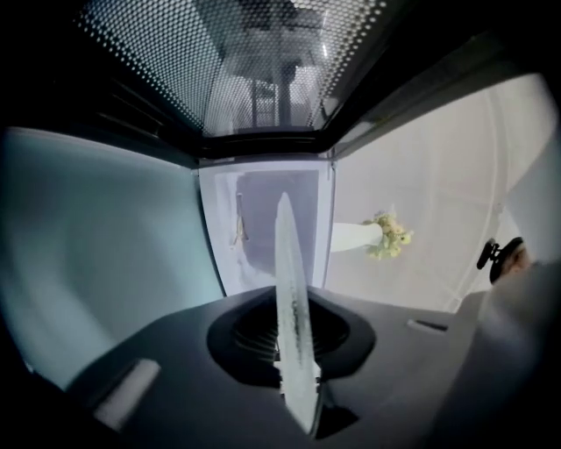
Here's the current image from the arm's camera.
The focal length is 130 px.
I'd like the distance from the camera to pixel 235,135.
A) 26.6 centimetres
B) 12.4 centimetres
B)
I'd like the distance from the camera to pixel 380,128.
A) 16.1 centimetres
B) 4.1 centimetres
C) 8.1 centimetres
C)
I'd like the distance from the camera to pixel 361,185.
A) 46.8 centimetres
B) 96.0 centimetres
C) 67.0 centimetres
A)
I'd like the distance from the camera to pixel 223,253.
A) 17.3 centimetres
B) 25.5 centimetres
B)
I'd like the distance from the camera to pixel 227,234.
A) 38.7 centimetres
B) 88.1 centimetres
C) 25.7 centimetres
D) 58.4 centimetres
C)
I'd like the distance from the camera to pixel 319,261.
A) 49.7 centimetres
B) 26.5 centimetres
B)
